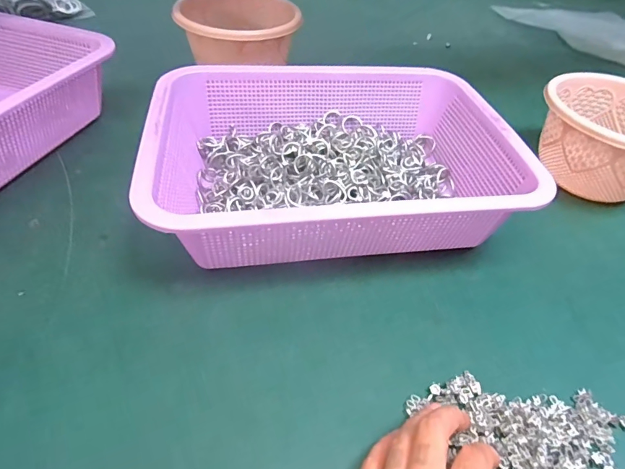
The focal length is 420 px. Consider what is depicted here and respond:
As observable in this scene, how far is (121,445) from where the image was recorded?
24.2 cm

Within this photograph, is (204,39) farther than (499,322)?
Yes

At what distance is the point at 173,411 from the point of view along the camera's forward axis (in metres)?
0.26

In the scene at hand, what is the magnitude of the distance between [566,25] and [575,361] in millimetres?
778

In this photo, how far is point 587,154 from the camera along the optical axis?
1.225ft

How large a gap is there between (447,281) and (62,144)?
39.4cm

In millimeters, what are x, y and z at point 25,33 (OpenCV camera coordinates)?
(-301, -212, 446)

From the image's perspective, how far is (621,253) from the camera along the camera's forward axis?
365 mm

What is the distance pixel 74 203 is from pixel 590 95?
535 millimetres

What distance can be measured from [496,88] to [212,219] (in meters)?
0.51

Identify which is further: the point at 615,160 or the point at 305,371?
the point at 615,160

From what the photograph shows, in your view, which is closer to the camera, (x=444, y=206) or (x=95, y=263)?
(x=444, y=206)

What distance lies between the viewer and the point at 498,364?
0.931 feet

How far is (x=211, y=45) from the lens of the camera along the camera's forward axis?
1.522 feet

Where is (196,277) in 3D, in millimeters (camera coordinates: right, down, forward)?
(-88, 32, 322)

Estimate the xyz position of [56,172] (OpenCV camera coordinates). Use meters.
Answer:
(-0.239, -0.059, 0.400)

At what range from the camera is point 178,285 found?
318 millimetres

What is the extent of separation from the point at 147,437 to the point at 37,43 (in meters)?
0.43

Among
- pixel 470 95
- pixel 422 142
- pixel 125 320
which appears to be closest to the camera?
pixel 125 320

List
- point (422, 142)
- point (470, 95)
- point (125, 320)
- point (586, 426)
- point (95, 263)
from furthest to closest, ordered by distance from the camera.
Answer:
point (422, 142) → point (470, 95) → point (95, 263) → point (125, 320) → point (586, 426)

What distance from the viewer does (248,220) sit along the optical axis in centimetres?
25.6

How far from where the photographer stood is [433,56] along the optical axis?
659 mm

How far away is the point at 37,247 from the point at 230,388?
198 millimetres
